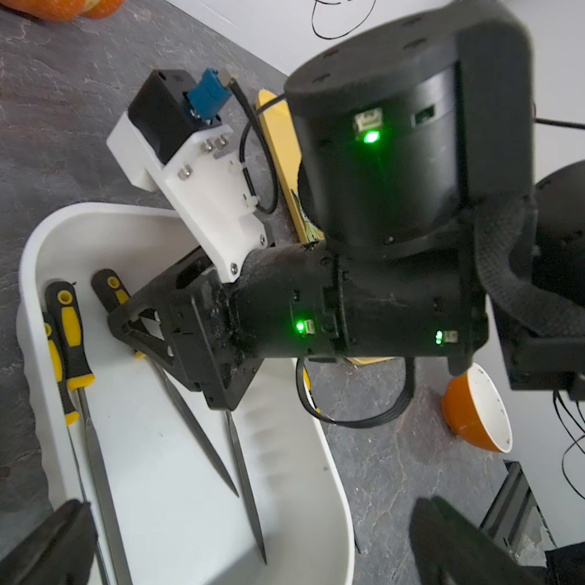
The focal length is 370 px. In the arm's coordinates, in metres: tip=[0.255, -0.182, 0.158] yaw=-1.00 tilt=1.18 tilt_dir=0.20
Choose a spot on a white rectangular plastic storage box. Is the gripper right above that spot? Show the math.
White rectangular plastic storage box: at (206, 584)
Spot straight below the gripper: (58, 536)
Error right in the picture ≈ 0.092 m
Error up in the picture ≈ -0.022 m
Picture right, in the arm's axes = (cos(yaw), sin(yaw)) = (cos(-1.00), sin(-1.00)) = (0.540, -0.841)
Picture up, in the arm's axes = (-sin(yaw), cos(yaw)) = (0.841, 0.540)
Move = error right * picture right + error up * picture up = 0.092 * (0.540, -0.841) + (-0.022) * (0.841, 0.540) = (0.031, -0.089) m
Goal = tip + move = (0.255, -0.182) + (0.031, -0.089) = (0.286, -0.271) m
Length of the move = sqrt(0.031^2 + (-0.089)^2) = 0.094 m
Lined up (within 0.02 m)? 0.094 >= 0.02, so no
